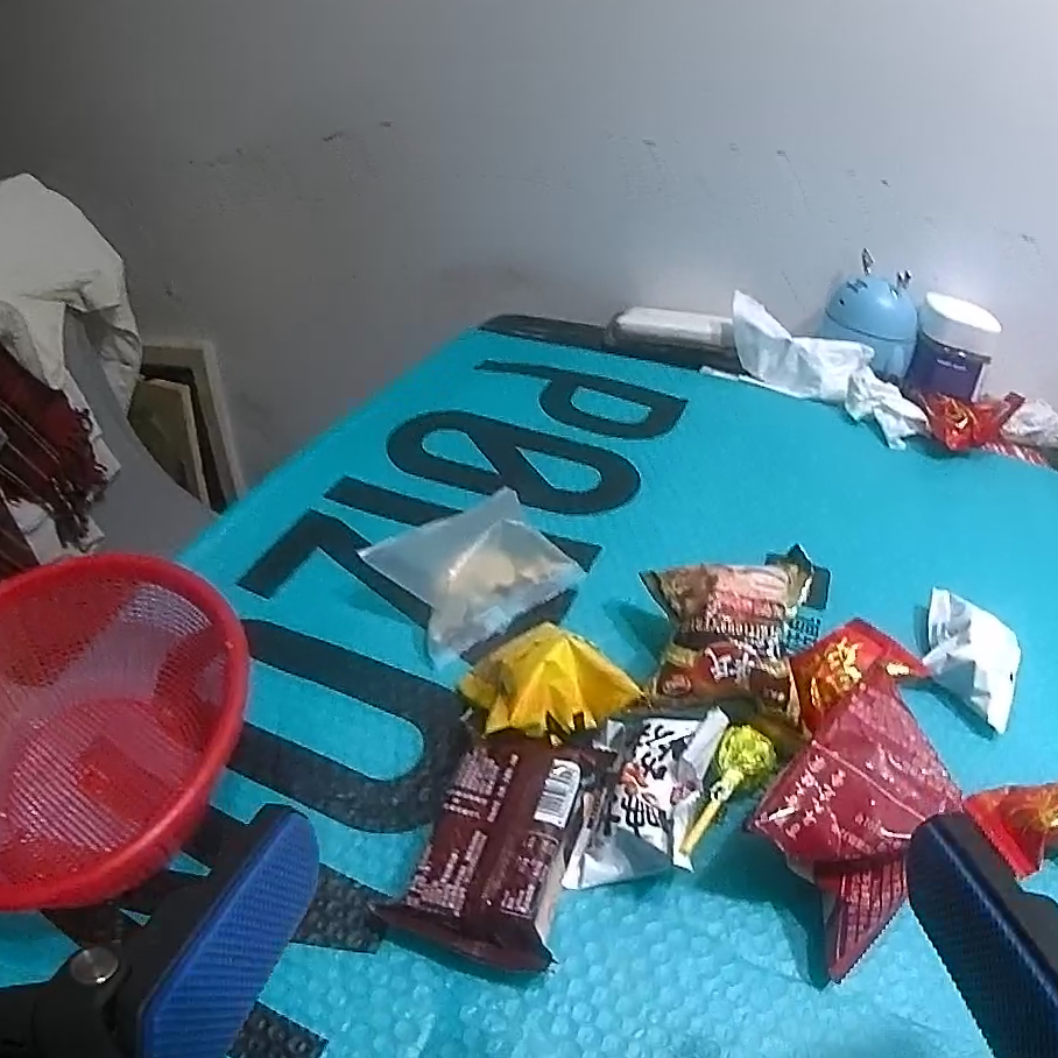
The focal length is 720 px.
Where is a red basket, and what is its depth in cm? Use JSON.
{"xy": [61, 736], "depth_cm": 26.5}
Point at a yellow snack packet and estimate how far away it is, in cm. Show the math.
Location: (547, 679)
Opposite edges: (484, 726), (600, 653)
Apparent span = sqrt((600 - 484)^2 + (726 - 653)^2) = 137 px
Real span: about 5.3 cm
Distance = focal length * real span / apparent span = 720 * 5.3 / 137 = 27.9 cm
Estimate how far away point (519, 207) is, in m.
0.62
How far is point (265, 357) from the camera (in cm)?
81.7
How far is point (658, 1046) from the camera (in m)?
0.21
